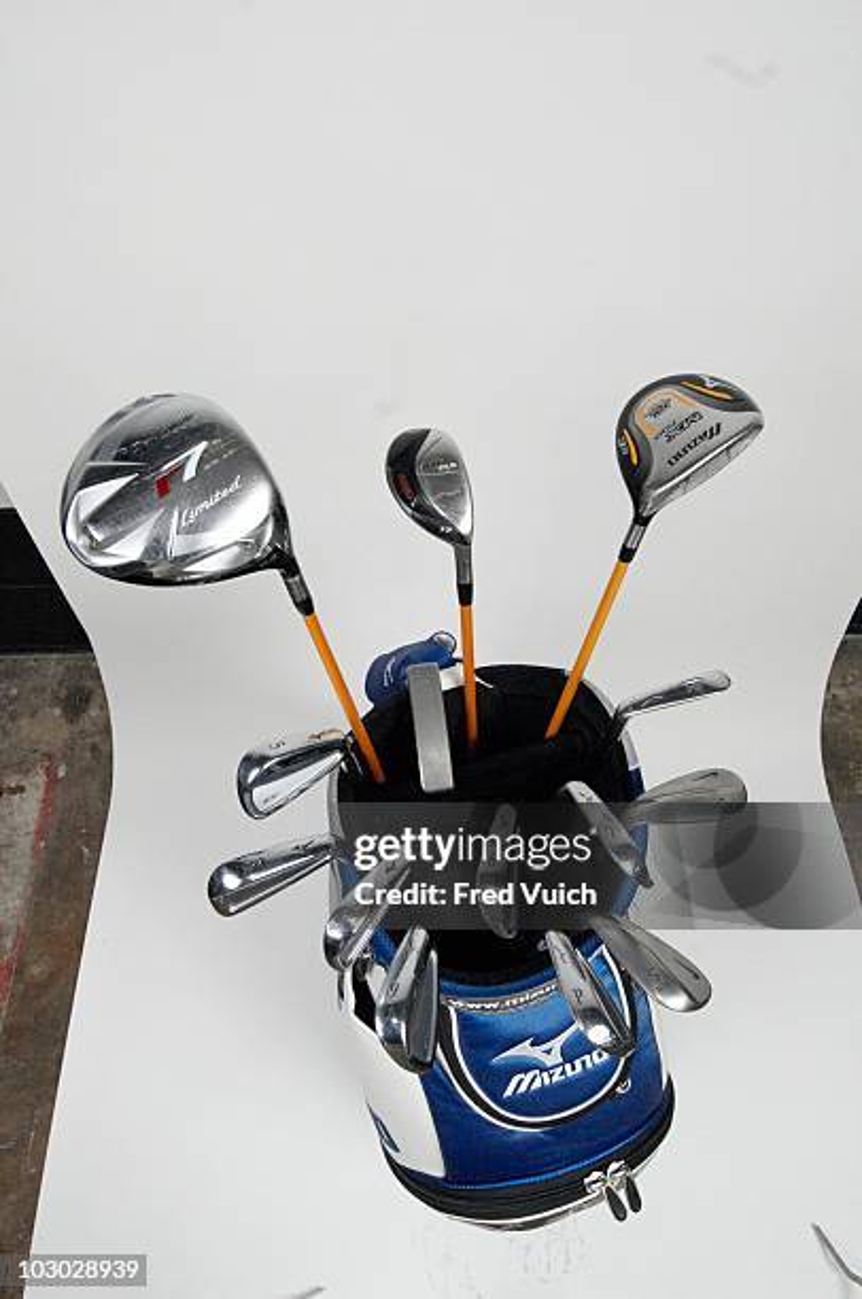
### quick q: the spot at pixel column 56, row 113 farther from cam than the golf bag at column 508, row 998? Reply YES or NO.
YES

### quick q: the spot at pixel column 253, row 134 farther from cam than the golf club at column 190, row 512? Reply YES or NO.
YES

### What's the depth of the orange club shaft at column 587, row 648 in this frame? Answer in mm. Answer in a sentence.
The range from the camera to the orange club shaft at column 587, row 648 is 1540 mm.

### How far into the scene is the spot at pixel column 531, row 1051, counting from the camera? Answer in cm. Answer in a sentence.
The spot at pixel column 531, row 1051 is at a depth of 147.9 cm.

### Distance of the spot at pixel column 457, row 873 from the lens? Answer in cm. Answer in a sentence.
From where the picture was taken, the spot at pixel column 457, row 873 is about 144.3 cm away.

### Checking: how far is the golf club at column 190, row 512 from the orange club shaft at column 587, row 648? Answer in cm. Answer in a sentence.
The distance separating the golf club at column 190, row 512 and the orange club shaft at column 587, row 648 is roughly 30.3 cm.

